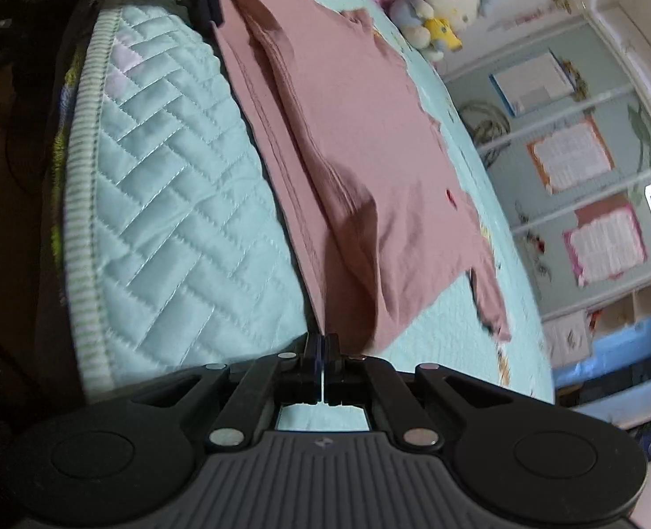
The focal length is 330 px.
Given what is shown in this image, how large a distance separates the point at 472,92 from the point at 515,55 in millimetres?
537

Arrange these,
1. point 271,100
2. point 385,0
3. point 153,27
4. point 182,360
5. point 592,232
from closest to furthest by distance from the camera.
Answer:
1. point 182,360
2. point 153,27
3. point 271,100
4. point 385,0
5. point 592,232

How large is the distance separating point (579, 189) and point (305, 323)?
2.591 m

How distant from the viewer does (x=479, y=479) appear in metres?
0.039

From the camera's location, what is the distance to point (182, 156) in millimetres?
133

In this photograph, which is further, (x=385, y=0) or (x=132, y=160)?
(x=385, y=0)

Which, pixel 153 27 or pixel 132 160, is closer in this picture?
pixel 132 160

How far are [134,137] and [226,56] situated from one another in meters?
0.103

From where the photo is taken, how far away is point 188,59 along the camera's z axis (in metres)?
0.152

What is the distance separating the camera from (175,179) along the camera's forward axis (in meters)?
0.128

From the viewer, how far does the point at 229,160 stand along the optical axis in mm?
156

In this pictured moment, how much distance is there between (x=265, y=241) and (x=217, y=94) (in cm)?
9.3

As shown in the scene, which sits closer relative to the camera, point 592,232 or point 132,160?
point 132,160

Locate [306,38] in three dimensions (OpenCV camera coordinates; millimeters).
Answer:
(-20, -246, 300)

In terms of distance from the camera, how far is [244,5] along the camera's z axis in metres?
0.208

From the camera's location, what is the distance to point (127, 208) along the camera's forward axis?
0.109m

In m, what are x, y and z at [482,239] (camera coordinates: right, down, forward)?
(0.312, -0.050, 0.605)

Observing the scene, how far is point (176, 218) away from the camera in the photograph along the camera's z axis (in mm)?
123

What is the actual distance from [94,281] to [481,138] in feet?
8.988

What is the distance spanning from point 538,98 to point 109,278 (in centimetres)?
284.4

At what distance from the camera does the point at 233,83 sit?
17.6cm

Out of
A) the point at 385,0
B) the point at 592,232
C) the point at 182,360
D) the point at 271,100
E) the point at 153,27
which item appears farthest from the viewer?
the point at 592,232

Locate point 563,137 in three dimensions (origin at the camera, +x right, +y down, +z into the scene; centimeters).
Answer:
(179.4, -95.3, 187.9)
